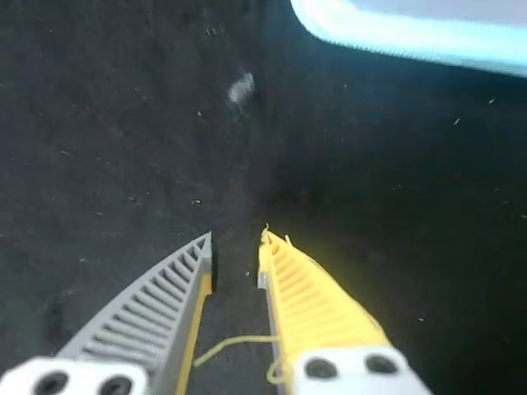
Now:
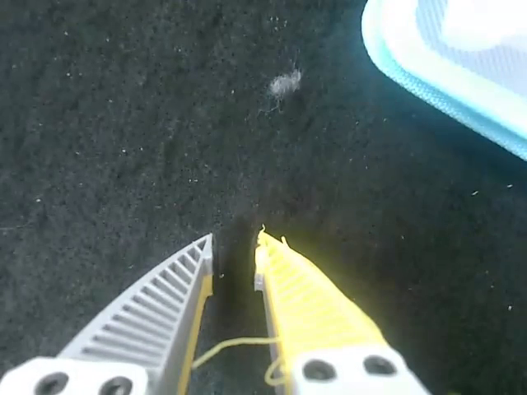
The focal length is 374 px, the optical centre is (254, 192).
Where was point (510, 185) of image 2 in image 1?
[491, 100]
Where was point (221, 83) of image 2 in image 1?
[186, 109]
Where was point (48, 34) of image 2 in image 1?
[33, 122]
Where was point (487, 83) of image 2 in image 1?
[425, 20]
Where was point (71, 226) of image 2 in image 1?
[114, 273]
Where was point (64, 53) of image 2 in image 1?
[51, 133]
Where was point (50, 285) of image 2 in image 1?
hidden
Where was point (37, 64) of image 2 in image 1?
[35, 151]
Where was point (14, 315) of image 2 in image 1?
hidden
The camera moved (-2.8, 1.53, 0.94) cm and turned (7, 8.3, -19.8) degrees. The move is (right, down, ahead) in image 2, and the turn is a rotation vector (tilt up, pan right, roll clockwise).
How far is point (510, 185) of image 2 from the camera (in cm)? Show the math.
Same point in image 1: (491, 100)
Lens distortion: small
With the camera's turn undone = (491, 100) rotated by (-7, -8.3, 19.8) degrees = (428, 221)
Parallax in x = 428 − 510 = -82 px
Pixels from centre = 428 − 254 = 174 px
Depth = (focal length × move right − pixels from centre × move ahead) ÷ parallax = (374 × (-2.8) − 174 × 0.94) ÷ (-82) = (-1047.2 − 163.56) ÷ (-82) = -1210.76 ÷ (-82) = 14.8 cm
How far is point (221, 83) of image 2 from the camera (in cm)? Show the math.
Same point in image 1: (186, 109)
Lens distortion: small
With the camera's turn undone = (186, 109) rotated by (-7, -8.3, 19.8) degrees = (157, 126)
Parallax in x = 157 − 221 = -64 px
Pixels from centre = 157 − 254 = -97 px
Depth = (focal length × move right − pixels from centre × move ahead) ÷ parallax = (374 × (-2.8) − (-97) × 0.94) ÷ (-64) = (-1047.2 − (-91.18)) ÷ (-64) = -956.02 ÷ (-64) = 14.9 cm
